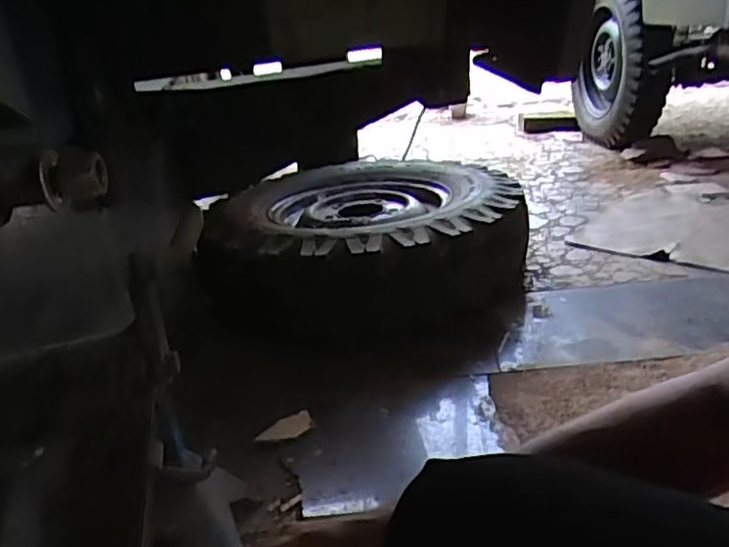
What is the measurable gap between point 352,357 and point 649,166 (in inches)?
40.80

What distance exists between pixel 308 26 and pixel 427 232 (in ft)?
1.769

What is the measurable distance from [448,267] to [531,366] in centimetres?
23.3

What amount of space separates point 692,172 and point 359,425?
120.8 centimetres

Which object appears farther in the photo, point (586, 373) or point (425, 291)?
point (425, 291)

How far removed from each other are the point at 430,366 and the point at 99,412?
0.775m

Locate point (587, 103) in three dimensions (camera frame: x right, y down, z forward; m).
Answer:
(0.592, -0.452, 1.689)

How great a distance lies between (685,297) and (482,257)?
39.2 cm

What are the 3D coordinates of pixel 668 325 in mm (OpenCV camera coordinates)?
(547, 94, 1144)

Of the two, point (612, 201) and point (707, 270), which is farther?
point (612, 201)

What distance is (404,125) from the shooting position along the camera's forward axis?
2.415 m

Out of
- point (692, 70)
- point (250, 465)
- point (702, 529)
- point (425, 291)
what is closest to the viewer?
point (702, 529)

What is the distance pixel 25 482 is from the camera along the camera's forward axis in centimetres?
84.9

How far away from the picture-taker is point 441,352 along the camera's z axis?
1215 mm

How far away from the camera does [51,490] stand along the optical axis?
2.879 ft

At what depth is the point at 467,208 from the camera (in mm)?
1218

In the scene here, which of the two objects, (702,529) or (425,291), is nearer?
(702,529)

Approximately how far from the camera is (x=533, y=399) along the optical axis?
40.27 inches

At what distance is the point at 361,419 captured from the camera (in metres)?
1.039

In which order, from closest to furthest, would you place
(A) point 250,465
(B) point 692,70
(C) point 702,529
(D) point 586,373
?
(C) point 702,529, (A) point 250,465, (D) point 586,373, (B) point 692,70

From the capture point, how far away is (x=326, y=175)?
159.7cm

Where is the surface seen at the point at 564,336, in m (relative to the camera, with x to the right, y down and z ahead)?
(0.364, 0.115, 1.159)

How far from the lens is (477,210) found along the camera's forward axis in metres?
1.230
